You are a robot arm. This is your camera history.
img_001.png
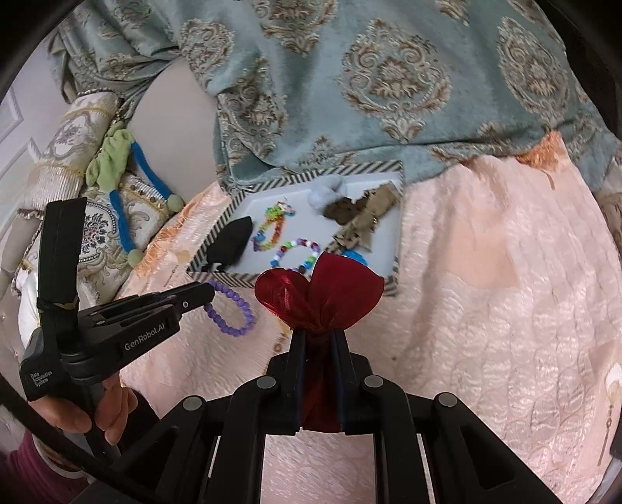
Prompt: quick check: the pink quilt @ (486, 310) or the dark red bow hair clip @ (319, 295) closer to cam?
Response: Closer: the dark red bow hair clip

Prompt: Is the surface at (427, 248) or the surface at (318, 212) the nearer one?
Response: Looks like the surface at (427, 248).

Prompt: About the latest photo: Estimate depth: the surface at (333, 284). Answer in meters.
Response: I'd say 0.13m.

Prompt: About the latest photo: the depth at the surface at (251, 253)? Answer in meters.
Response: The surface at (251, 253) sits about 0.37m away.

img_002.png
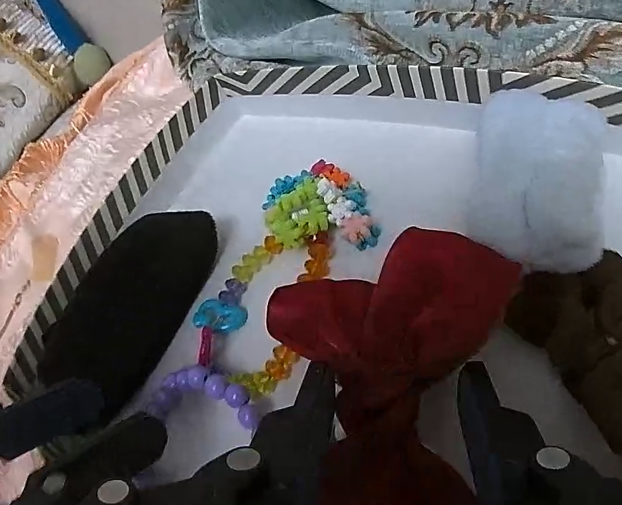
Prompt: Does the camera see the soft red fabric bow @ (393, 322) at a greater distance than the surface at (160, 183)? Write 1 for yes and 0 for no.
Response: 0

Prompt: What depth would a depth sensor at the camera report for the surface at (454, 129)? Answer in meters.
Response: That's 0.19m.

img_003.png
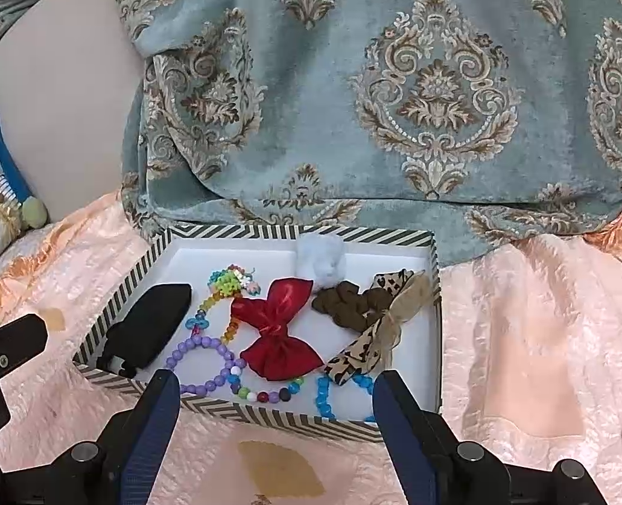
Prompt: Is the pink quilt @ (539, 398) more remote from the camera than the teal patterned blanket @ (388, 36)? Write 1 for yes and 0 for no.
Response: 0

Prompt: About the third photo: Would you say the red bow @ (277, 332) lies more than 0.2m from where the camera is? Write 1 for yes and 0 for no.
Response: 1

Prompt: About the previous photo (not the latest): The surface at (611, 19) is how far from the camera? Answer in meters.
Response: Its depth is about 0.16m.

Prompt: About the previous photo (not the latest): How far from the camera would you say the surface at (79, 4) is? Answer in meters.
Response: The depth is 0.56m.

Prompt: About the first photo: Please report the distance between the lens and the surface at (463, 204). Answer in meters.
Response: About 0.25m from the camera.

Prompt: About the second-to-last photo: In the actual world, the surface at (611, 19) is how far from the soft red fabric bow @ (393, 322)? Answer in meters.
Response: approx 0.19m

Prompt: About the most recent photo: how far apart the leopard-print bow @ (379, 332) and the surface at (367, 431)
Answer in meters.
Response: They're about 0.09m apart.

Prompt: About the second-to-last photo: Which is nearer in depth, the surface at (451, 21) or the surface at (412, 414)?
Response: Should be the surface at (412, 414).

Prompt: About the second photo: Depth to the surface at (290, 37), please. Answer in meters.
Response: 0.29m, roughly.

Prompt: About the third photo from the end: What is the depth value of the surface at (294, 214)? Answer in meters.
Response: It's roughly 0.39m from the lens.

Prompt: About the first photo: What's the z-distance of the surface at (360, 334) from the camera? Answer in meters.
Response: Around 0.22m.

